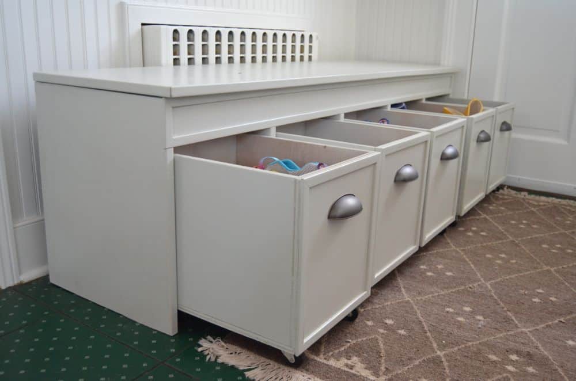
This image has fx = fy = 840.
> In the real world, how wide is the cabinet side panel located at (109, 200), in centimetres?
32.9
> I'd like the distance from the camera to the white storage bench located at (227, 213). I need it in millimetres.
1943
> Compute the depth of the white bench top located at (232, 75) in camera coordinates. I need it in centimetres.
225.3
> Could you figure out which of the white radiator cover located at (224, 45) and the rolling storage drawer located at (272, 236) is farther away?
white radiator cover
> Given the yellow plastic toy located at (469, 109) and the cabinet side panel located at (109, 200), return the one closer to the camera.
cabinet side panel
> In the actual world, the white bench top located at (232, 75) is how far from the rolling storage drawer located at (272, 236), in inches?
22.1
